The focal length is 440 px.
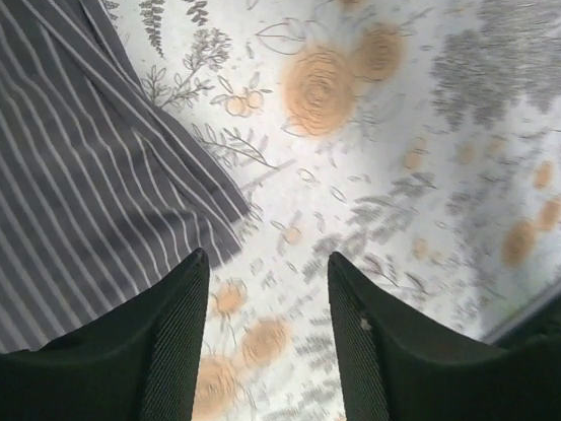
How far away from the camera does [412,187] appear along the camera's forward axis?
0.27 metres

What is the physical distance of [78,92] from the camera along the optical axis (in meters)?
0.17

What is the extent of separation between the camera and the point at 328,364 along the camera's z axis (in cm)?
28.0

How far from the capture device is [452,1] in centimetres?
24.9

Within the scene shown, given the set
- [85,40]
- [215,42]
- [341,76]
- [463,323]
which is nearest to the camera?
[85,40]

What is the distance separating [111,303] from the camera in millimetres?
202

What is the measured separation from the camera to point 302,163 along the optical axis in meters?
0.23

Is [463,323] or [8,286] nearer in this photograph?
[8,286]

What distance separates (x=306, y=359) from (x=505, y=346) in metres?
0.20

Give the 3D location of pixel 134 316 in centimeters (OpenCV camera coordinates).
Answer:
(-3.0, 2.2, 8.9)

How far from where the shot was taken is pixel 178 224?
0.681 feet

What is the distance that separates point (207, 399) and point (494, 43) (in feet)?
0.91

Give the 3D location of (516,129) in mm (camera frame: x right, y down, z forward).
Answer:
(166, -57, 306)

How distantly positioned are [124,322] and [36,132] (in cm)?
11.9

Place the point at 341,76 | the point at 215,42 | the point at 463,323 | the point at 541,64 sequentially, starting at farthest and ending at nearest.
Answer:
the point at 463,323, the point at 541,64, the point at 341,76, the point at 215,42

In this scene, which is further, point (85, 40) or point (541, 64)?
point (541, 64)

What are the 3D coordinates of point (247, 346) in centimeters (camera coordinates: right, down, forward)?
(-1.9, 7.6, 24.6)

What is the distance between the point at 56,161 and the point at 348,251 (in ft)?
0.54

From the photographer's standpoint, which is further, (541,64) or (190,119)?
(541,64)

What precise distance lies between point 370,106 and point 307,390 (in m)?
0.18

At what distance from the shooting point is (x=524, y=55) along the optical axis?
0.29 meters

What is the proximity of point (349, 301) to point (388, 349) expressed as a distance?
33 millimetres

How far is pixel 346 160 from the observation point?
244mm
